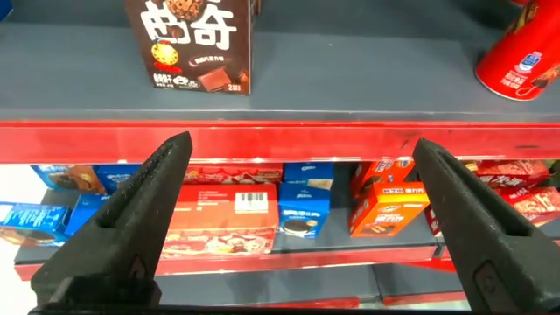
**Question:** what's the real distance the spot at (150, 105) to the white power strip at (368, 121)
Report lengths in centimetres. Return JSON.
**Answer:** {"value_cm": null}

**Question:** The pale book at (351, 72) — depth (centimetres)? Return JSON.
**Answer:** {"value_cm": null}

